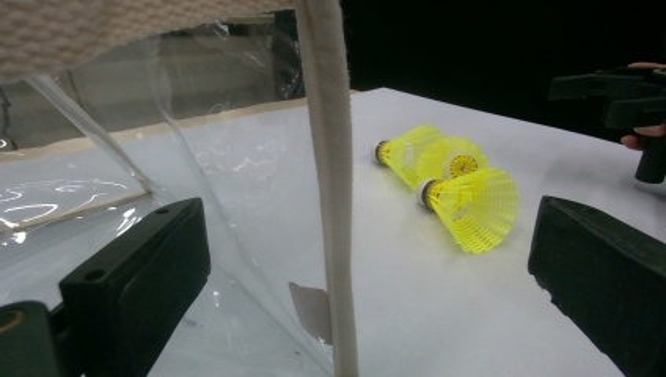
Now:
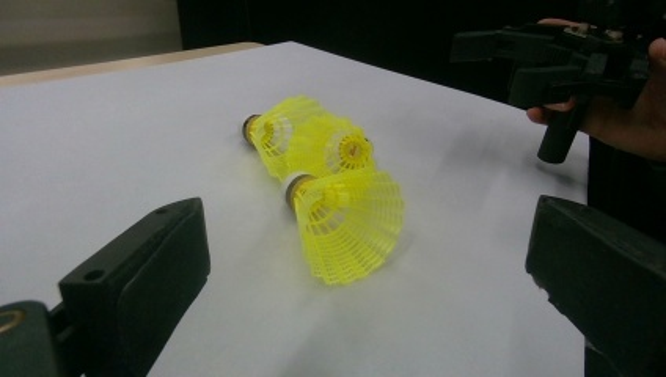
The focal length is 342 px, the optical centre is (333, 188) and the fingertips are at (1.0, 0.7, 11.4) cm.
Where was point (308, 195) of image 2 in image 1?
[443, 192]
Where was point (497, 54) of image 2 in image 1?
[590, 92]
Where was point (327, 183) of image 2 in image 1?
[455, 183]
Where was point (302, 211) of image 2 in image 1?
[437, 205]
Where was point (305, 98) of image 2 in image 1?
[430, 126]
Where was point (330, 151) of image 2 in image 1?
[445, 167]
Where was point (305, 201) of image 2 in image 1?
[440, 197]
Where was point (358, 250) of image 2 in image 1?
[481, 232]
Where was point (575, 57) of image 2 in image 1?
[664, 91]
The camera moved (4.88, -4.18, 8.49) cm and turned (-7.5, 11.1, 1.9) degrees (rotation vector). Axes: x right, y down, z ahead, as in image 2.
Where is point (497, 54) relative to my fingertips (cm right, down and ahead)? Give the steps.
Match in image 1: (590, 92)
Lens distortion: small
Without the rotation = (590, 92) rotated by (7.5, -11.1, -1.9) degrees = (503, 49)
Shift in x = 503 - 497 = 6 px, too small to triangulate
Estimated depth ≈ 30.2 cm
Right of the camera ≈ 14.6 cm
Down from the camera ≈ -12.0 cm
Offset = (right, down, depth) - fingertips = (14.6, -12.0, 30.2) - (1.0, 0.7, 11.4) = (13.6, -12.7, 18.8) cm
Is that point where the fingertips would close? no
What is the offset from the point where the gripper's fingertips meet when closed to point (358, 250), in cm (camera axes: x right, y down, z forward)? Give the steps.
Match in image 1: (481, 232)
Lens distortion: small
Without the rotation = (481, 232) rotated by (7.5, -11.1, -1.9) degrees = (407, 182)
Shift in y = 182 - 250 = -68 px
Pixels from centre = 182 - 188 = -6 px
Depth = (focal length × move down - pixels from centre × move ahead) / shift = (342 × (-4.18) - (-6) × 8.49) / (-68) = (-1429.56 - (-50.94)) / (-68) = -1378.62 / (-68) = 20.3 cm
Right of the camera = (x - centre x) × depth / focal length = (358 - 333) × 20.3 / 342 = 1.5 cm
Down from the camera = (y - centre y) × depth / focal length = (250 - 188) × 20.3 / 342 = 3.7 cm
Offset = (right, down, depth) - fingertips = (1.5, 3.7, 20.3) - (1.0, 0.7, 11.4) = (0.5, 3.0, 8.9) cm
Is that point where the fingertips would close? no
